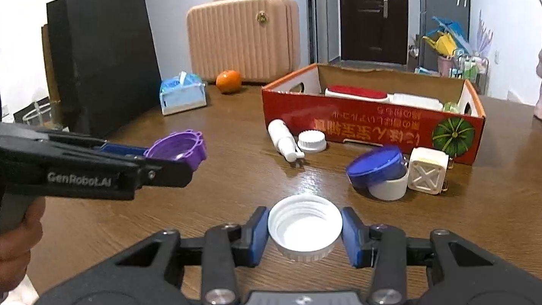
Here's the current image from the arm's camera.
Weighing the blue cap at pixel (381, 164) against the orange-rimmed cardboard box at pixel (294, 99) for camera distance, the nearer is the blue cap.
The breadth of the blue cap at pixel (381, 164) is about 0.064m.
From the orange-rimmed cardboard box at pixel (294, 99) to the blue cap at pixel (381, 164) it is 0.178m.
